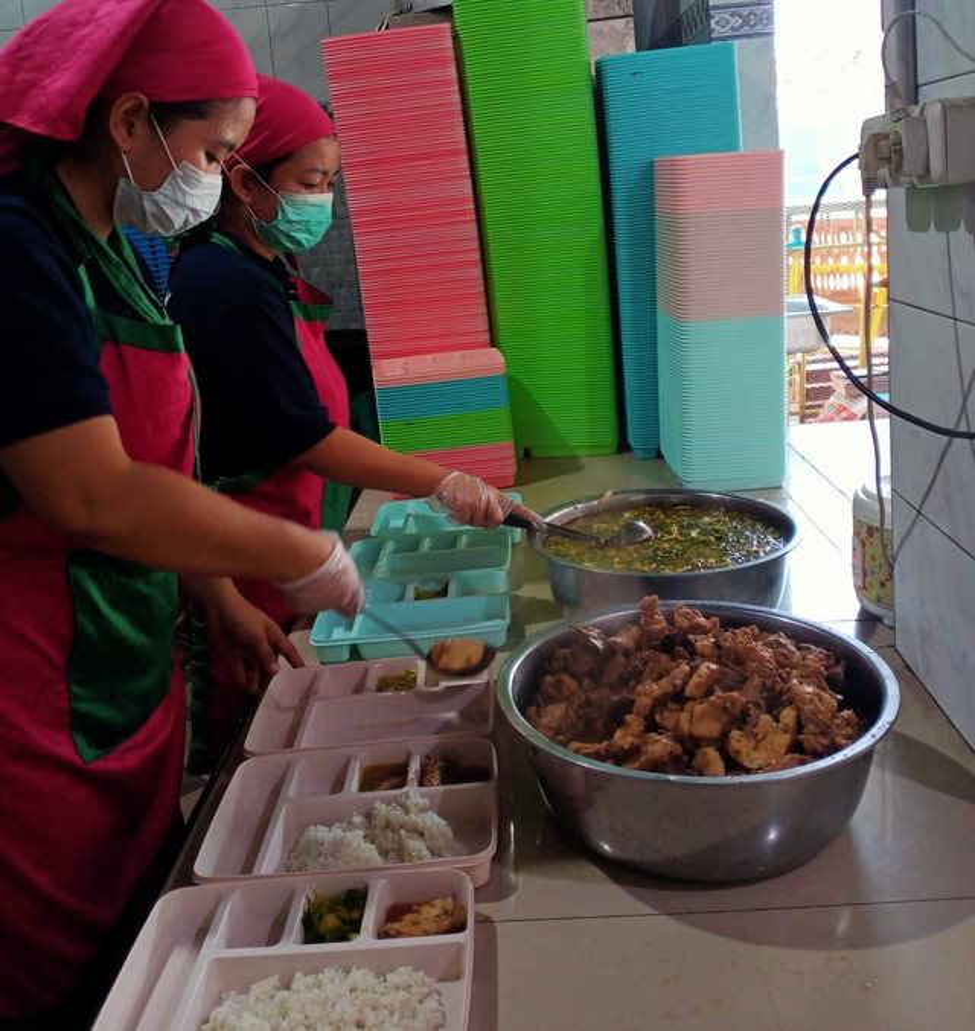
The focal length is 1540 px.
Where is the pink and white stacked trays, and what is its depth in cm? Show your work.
Location: (722, 319)
Edge pixels: (719, 154), (725, 489)
Size in pixels = sqrt((725 - 719)**2 + (489 - 154)**2) = 335 px
Real size ~ 54.0 cm
Distance = focal length * real size / size in pixels = 1540 * 54.0 / 335 = 248.2 cm
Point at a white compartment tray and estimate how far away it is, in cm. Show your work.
Location: (337, 797)
Edge pixels: (209, 827), (495, 788)
Size in pixels = sqrt((495 - 209)**2 + (827 - 788)**2) = 289 px
Real size ~ 29.7 cm
Distance = focal length * real size / size in pixels = 1540 * 29.7 / 289 = 158.3 cm
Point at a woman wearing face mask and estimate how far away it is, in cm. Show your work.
Location: (278, 363)
Edge pixels: (217, 753), (259, 76)
Size in pixels = sqrt((259 - 217)**2 + (753 - 76)**2) = 678 px
Real size ~ 90.5 cm
Distance = focal length * real size / size in pixels = 1540 * 90.5 / 678 = 205.6 cm
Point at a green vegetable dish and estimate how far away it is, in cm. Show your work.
Location: (671, 541)
Edge pixels: (546, 544), (783, 538)
Size in pixels = sqrt((783 - 546)**2 + (544 - 538)**2) = 237 px
Real size ~ 31.7 cm
Distance = focal length * real size / size in pixels = 1540 * 31.7 / 237 = 206.0 cm
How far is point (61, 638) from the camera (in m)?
1.66
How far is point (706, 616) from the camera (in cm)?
171.6
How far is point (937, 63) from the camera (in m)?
1.57
